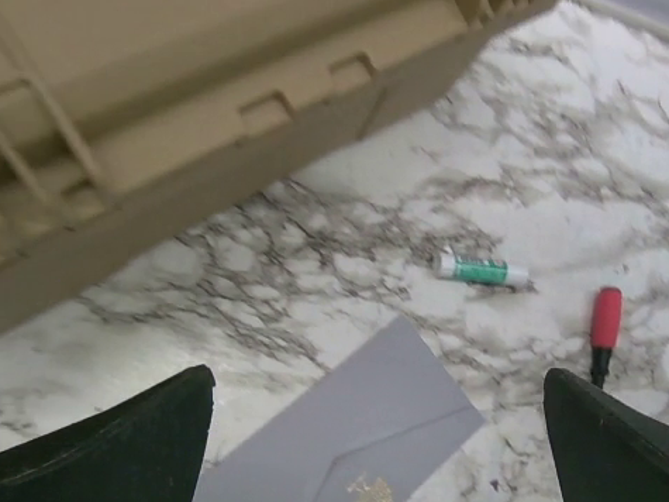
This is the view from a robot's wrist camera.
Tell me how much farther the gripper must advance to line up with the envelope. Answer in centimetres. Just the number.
9.5
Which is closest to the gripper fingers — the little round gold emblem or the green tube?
little round gold emblem
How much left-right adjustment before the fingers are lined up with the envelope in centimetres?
4.8 to the left
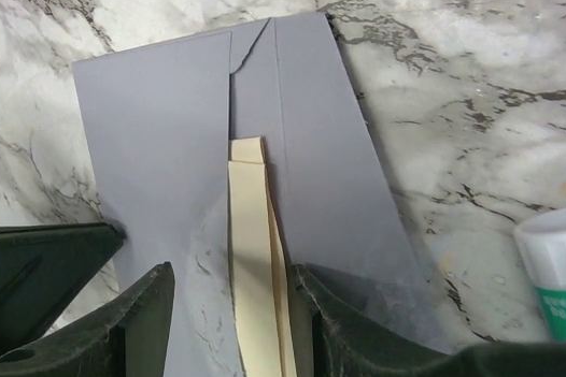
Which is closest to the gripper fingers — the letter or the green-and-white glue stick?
letter
